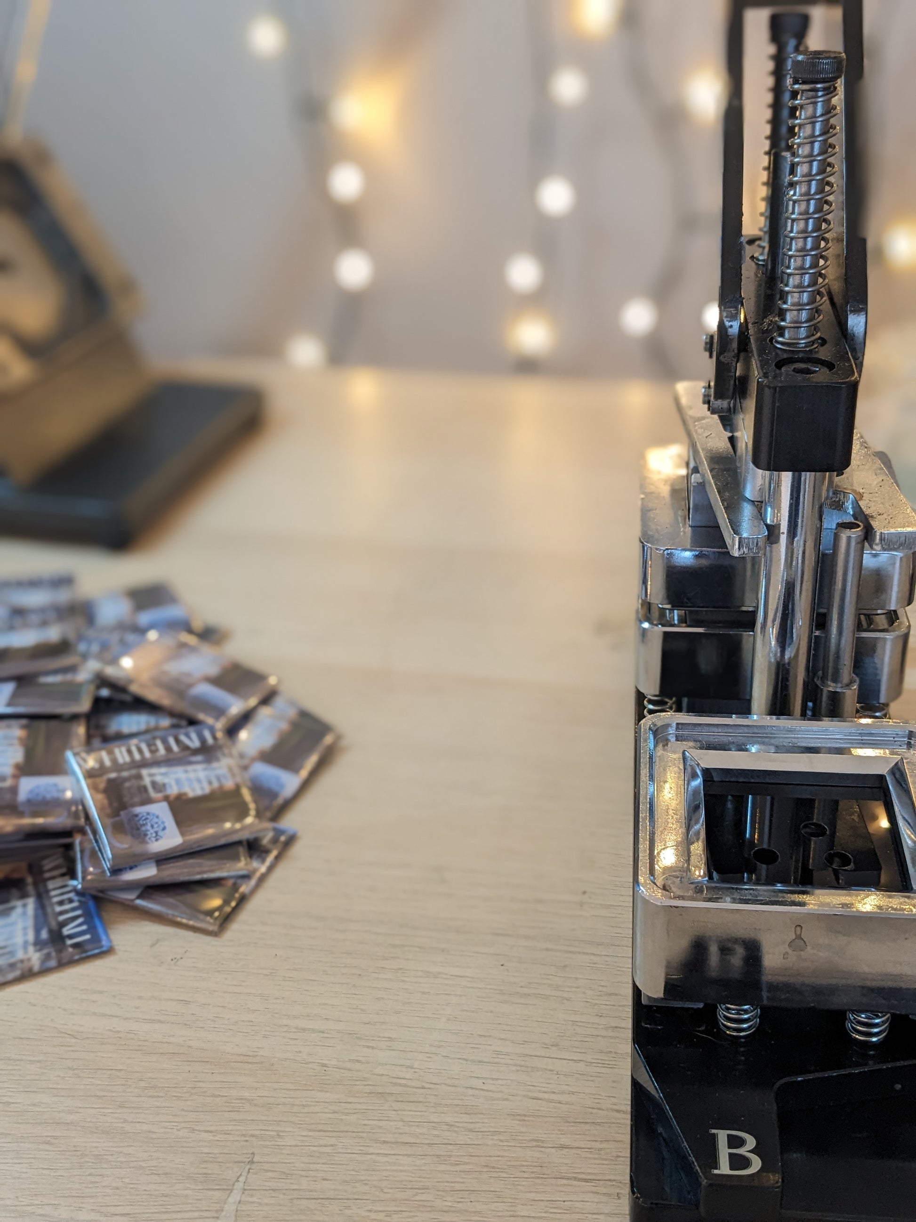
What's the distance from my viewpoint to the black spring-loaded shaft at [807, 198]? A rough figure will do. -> 52 cm
